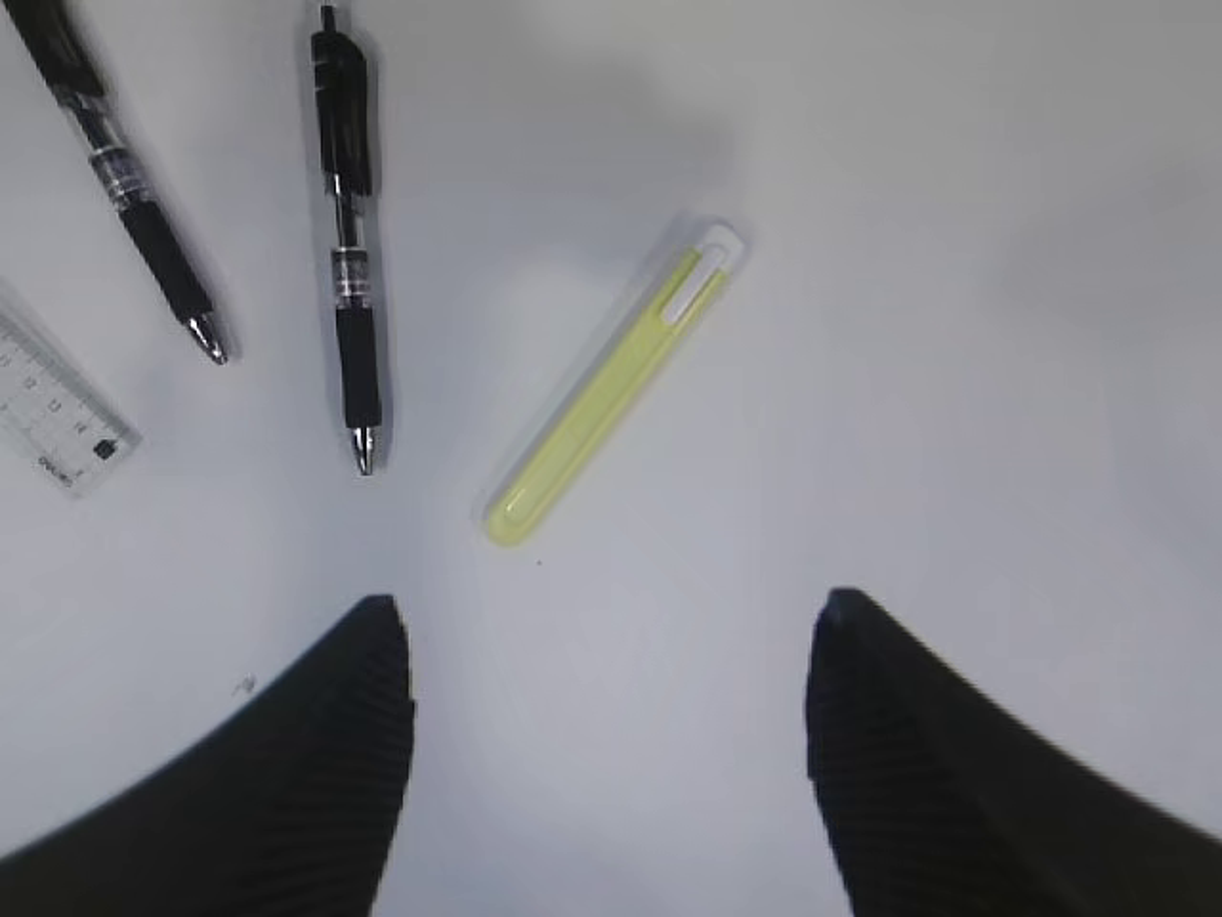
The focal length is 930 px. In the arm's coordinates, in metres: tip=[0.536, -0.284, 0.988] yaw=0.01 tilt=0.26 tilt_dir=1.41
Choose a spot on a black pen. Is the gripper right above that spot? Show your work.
Black pen: at (58, 48)
Where the gripper would land: (570, 400)
Offset right in the image ≈ -0.154 m
Offset up in the image ≈ 0.109 m
Image right, in the arm's axes = (cos(yaw), sin(yaw)) = (cos(0.01), sin(0.01)) = (1.000, 0.010)
Image up, in the arm's axes = (-sin(yaw), cos(yaw)) = (-0.010, 1.000)
Move = offset right × image right + offset up × image up = -0.154 × (1.000, 0.010) + 0.109 × (-0.010, 1.000) = (-0.155, 0.107) m
Target = tip + move = (0.536, -0.284) + (-0.155, 0.107) = (0.381, -0.177) m
Length of the move = √((-0.155)² + 0.107²) = 0.188 m
Lined up (within 0.02 m)? 0.188 ≥ 0.02, so no
